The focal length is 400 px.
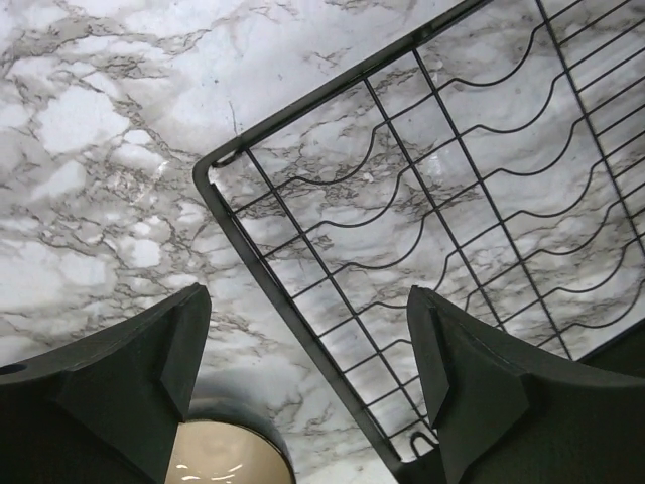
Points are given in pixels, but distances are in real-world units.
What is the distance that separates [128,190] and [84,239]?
4.8 cm

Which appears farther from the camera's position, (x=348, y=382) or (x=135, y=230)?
(x=348, y=382)

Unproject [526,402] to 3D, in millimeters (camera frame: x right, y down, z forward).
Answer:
(34, 26, 66)

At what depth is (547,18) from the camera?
286mm

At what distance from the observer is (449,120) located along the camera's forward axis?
29.1 cm

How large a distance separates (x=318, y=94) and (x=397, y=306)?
0.171 meters

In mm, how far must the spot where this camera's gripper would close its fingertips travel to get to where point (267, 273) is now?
155

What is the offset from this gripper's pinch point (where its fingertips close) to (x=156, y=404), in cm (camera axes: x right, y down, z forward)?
(-3.9, 2.3, -4.4)

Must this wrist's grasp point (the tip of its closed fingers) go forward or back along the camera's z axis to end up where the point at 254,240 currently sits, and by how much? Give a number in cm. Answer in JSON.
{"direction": "forward", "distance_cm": 14.4}

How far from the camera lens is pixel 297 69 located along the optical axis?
27.3 cm

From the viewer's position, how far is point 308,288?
0.990 ft

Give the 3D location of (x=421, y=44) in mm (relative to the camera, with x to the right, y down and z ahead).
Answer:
(68, -144, 280)

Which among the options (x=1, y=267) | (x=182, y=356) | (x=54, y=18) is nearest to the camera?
(x=182, y=356)

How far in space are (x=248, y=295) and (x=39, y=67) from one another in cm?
20.6

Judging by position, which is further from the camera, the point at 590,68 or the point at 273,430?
the point at 590,68

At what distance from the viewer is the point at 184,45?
0.262 m

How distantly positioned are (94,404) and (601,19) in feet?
1.264

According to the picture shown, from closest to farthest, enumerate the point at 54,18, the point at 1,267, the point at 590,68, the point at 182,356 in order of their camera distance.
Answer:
the point at 182,356 < the point at 54,18 < the point at 1,267 < the point at 590,68

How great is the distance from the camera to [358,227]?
0.300 meters

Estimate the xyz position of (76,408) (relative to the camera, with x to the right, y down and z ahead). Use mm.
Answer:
(-46, 30, 72)

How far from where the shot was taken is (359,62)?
27.7 cm

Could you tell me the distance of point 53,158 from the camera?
267mm

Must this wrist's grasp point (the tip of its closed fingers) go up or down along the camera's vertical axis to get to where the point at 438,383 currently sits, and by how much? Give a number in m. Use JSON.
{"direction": "down", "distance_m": 0.021}

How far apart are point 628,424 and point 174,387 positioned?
10.9cm

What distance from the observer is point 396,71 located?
281 millimetres

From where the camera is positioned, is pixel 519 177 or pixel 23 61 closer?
pixel 23 61

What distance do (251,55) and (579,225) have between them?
288 millimetres
